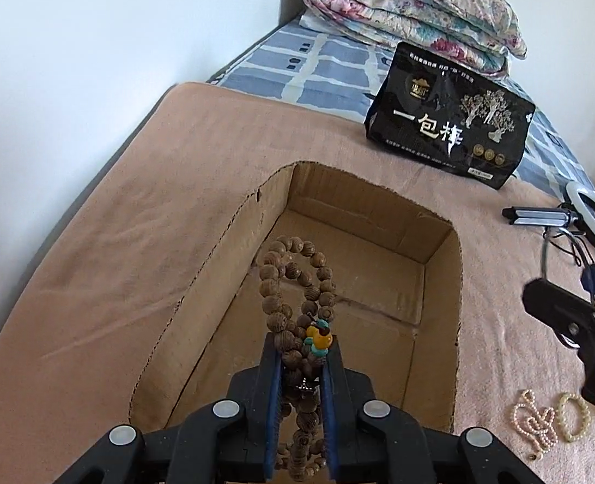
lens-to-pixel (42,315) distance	0.22 m
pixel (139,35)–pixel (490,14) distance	0.96 m
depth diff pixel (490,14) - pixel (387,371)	0.46 m
